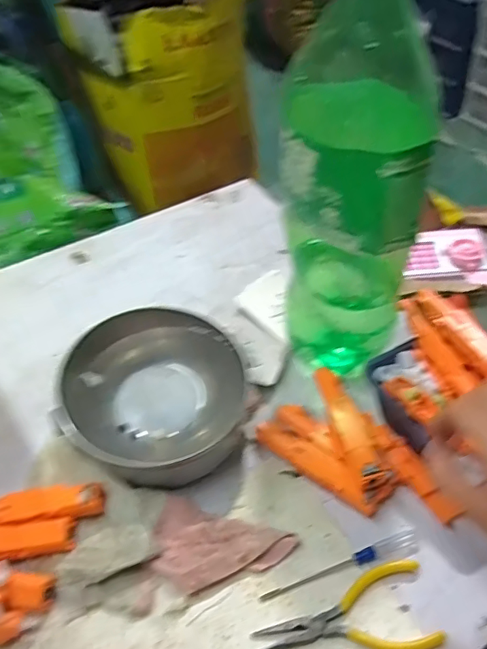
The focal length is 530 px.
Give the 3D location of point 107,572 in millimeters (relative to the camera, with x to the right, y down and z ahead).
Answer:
(-94, 172, 356)

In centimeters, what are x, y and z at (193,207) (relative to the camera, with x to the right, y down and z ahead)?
(-5.7, -13.7, 70.4)

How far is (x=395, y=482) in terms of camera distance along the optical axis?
0.396 m

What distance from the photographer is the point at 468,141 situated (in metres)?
2.079

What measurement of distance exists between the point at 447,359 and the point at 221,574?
0.788ft

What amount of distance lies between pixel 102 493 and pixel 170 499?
0.165 feet

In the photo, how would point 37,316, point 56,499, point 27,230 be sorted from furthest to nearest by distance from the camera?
point 27,230 → point 37,316 → point 56,499

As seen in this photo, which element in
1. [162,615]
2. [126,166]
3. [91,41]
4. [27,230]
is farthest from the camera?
[126,166]

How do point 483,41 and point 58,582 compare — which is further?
point 483,41

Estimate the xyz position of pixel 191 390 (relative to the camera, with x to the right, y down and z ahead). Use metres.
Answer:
(-0.042, 0.058, 0.448)

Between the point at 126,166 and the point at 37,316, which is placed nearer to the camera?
the point at 37,316

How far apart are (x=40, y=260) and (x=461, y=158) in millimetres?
1727

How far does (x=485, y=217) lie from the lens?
0.756 meters

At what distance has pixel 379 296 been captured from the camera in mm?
512

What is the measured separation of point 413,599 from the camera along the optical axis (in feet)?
1.122

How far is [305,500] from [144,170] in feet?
2.938

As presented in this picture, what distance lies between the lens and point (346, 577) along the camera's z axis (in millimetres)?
361

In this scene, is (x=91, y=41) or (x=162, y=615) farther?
(x=91, y=41)

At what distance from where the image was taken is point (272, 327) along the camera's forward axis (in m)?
0.538

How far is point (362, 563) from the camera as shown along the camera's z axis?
0.366m

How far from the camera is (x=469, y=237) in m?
0.718

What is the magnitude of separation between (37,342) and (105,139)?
29.66 inches

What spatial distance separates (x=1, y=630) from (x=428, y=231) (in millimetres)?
673
